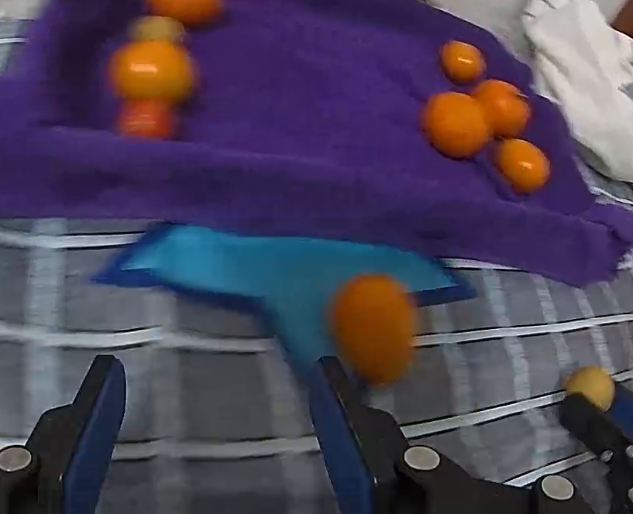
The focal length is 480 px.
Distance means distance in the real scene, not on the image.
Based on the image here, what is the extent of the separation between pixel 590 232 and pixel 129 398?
0.858ft

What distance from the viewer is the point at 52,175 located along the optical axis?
0.462 ft

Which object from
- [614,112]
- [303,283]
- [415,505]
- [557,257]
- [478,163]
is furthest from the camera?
[614,112]

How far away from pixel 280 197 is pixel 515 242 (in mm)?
138

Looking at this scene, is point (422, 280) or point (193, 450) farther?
point (422, 280)

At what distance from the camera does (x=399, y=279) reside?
21.6 cm

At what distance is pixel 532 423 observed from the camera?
207mm

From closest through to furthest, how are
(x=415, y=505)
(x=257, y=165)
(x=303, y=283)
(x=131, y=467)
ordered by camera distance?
1. (x=415, y=505)
2. (x=131, y=467)
3. (x=257, y=165)
4. (x=303, y=283)

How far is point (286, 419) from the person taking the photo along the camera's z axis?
160 millimetres

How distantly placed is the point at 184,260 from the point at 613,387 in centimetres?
21.6

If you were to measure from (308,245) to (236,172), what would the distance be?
0.05 metres

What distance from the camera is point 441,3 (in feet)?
1.18

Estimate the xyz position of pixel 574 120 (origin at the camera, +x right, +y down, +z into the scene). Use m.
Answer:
(0.235, -0.115, 0.367)

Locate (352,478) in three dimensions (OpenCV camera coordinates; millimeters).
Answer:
(8, 40, 81)

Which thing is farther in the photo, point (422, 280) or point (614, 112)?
point (614, 112)

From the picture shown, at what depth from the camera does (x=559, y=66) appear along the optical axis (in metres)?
0.39

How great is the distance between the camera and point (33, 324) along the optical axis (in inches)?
5.41

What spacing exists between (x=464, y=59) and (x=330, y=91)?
13.3 centimetres

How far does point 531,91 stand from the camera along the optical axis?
330 mm

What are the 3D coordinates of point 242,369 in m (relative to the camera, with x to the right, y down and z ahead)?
(-0.025, 0.040, 0.163)

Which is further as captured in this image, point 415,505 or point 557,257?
point 557,257

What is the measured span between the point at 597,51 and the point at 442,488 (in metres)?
0.44

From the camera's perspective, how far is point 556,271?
267 millimetres
